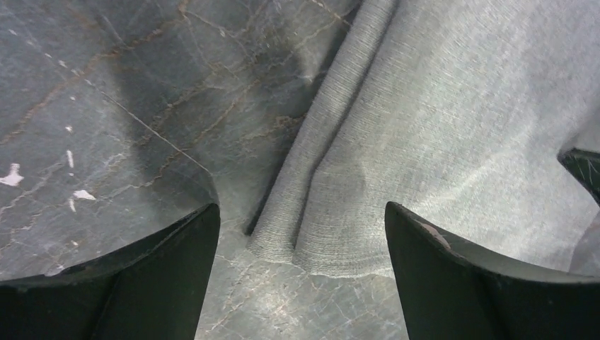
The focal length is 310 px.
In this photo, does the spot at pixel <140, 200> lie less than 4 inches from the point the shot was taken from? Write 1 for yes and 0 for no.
0
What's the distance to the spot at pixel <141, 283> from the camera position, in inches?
3.1 inches, roughly.
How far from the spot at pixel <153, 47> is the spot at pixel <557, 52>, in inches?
Straight line: 8.2 inches.
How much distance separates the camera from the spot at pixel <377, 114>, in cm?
The depth is 15.5 centimetres.
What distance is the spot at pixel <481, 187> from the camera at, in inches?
7.9 inches from the camera.
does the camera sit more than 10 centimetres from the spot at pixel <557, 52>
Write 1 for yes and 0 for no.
1
